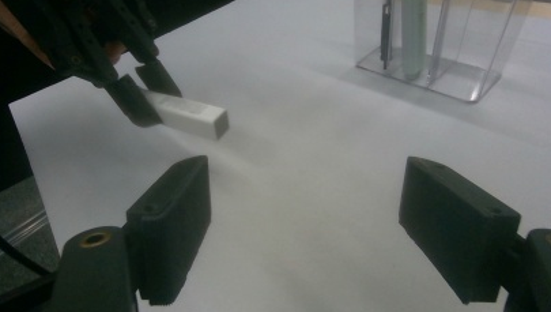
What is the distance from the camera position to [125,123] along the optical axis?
32.4 cm

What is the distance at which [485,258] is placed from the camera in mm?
68

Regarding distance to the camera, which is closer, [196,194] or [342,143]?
[196,194]

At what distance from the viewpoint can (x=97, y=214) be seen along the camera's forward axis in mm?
240

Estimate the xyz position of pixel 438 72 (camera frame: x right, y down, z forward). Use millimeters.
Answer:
(142, -72, 254)

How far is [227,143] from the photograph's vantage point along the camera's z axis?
10.67 inches

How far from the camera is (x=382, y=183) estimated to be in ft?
0.694

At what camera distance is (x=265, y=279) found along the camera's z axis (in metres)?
0.179

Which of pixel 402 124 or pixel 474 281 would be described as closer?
pixel 474 281

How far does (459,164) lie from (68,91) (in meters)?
0.465

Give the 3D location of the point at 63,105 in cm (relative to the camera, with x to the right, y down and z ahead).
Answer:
(-27.2, -6.5, 37.8)

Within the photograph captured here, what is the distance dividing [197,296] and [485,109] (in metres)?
0.263

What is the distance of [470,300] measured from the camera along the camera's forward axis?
2.84 inches

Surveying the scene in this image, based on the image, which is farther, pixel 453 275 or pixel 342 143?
pixel 342 143

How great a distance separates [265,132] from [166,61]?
0.230 meters

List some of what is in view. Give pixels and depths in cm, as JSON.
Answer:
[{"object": "white table", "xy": [304, 160], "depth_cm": 24.1}, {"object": "organiser", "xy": [441, 47], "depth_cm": 23.9}]

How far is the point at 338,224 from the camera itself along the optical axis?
196mm

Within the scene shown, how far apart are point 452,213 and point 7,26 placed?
249 mm
